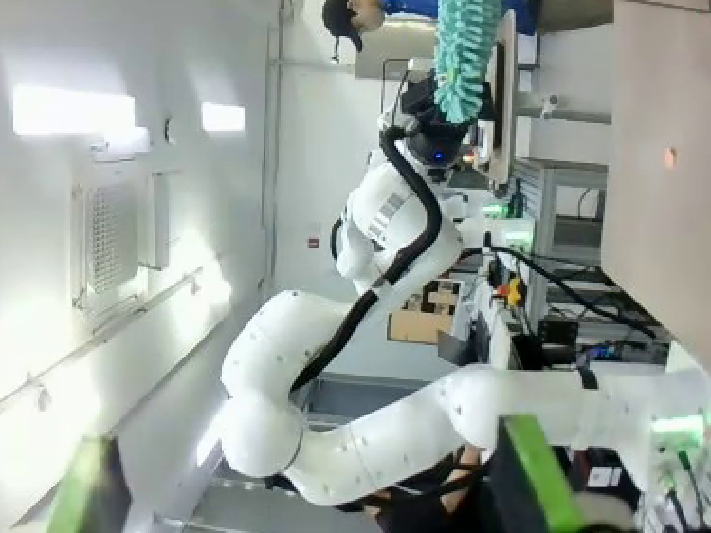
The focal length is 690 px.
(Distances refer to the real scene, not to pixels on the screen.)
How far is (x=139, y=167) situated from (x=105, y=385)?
112.1 cm

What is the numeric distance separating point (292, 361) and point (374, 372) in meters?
5.101

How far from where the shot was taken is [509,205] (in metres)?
2.837

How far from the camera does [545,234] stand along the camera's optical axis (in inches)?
89.12

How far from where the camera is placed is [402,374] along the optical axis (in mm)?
6047

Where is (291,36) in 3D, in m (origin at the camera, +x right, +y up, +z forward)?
(-0.559, 2.095, 5.959)

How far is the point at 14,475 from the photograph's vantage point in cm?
232.4

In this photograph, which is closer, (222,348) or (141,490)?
(141,490)

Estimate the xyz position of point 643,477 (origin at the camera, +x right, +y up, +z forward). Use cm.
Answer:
(43.3, -30.9, 92.0)

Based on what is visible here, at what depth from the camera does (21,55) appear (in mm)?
2226

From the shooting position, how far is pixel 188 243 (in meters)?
4.161

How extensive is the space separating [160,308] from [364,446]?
3.037m

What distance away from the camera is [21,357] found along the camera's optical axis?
2.389m

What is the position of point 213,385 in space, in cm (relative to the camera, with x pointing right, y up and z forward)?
(-102.0, -87.2, 481.3)

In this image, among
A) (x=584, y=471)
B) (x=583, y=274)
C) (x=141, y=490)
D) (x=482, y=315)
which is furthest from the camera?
(x=141, y=490)

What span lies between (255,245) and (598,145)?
326.3 centimetres

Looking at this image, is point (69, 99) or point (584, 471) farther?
point (69, 99)

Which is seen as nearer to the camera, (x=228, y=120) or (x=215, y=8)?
(x=215, y=8)

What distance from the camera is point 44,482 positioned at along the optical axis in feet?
8.357

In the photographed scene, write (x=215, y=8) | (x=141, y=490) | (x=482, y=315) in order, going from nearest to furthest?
1. (x=482, y=315)
2. (x=141, y=490)
3. (x=215, y=8)

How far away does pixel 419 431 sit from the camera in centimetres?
93.1

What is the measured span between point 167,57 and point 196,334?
5.878 ft

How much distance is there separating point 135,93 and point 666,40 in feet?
9.597
